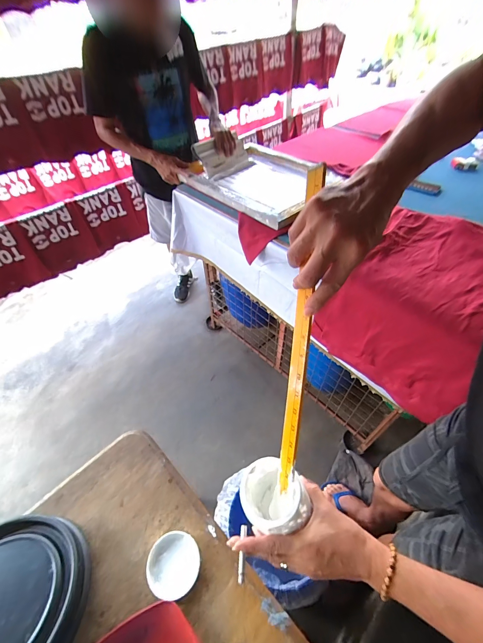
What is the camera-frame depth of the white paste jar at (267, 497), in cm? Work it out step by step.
Edges: (270, 456), (270, 535)
True span parallel to the image plane ≈ 12.0 cm
Span in pixels = 535 - 456 = 79 px
Focal length ≈ 290 px
Depth = focal length * true span / span in pixels = 290 * 12.0 / 79 = 44.1 cm
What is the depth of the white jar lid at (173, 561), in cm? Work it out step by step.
Edges: (173, 530), (173, 601)
True span parallel to the image plane ≈ 12.8 cm
Span in pixels = 601 - 530 = 71 px
Depth = focal length * true span / span in pixels = 290 * 12.8 / 71 = 52.3 cm
